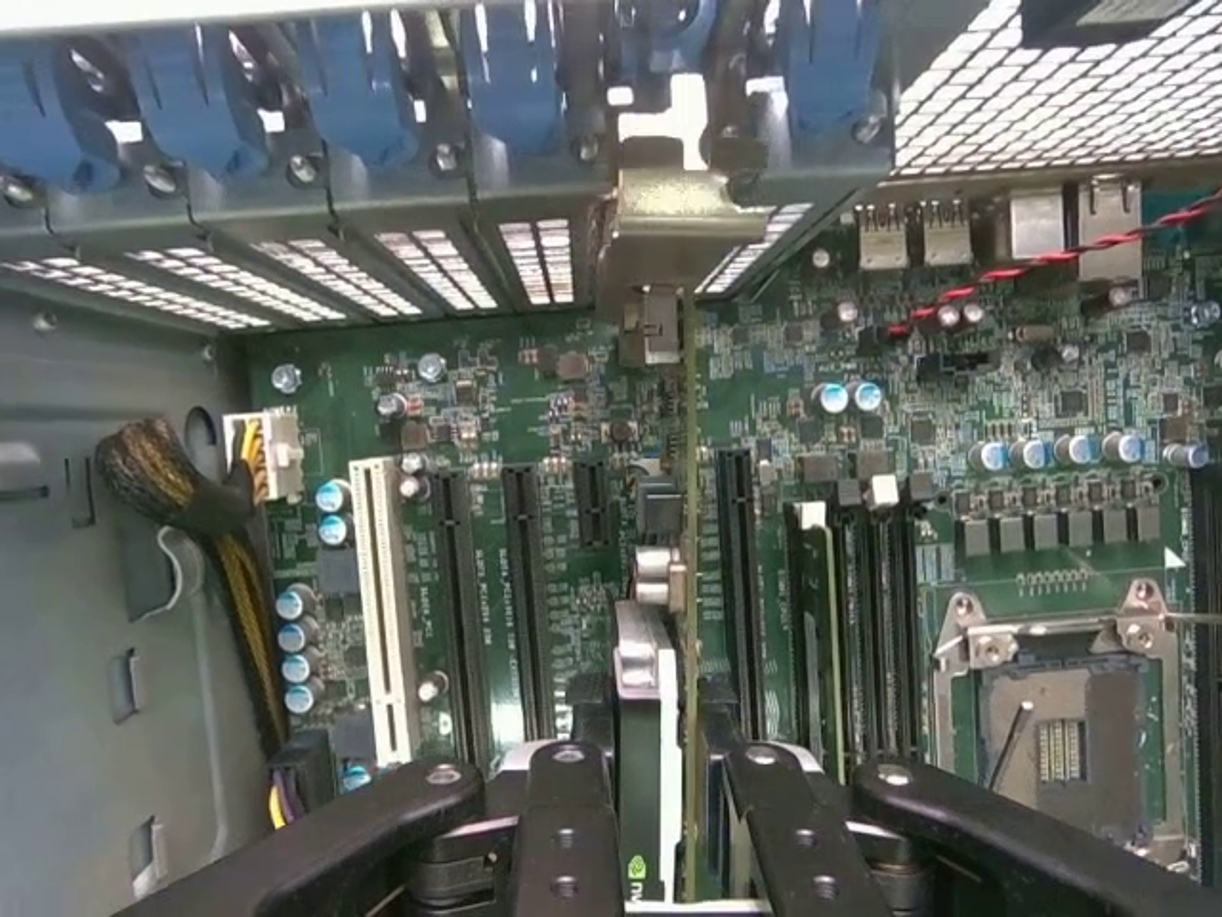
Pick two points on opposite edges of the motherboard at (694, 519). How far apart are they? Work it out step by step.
Real size ≈ 26.6 cm
Opposite edges: (303, 501), (1192, 543)
Size in the image = √((1192 - 303)² + (543 - 501)²) = 890 px
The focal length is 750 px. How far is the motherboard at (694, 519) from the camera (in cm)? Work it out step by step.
Depth = focal length · real size / size in the image = 750 · 26.6 / 890 = 22.4 cm
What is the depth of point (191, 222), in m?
0.108
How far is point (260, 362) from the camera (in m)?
0.215
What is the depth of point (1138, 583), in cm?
22.5
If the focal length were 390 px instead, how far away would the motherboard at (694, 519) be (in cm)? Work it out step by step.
Depth = focal length · real size / size in the image = 390 · 26.6 / 890 = 11.7 cm
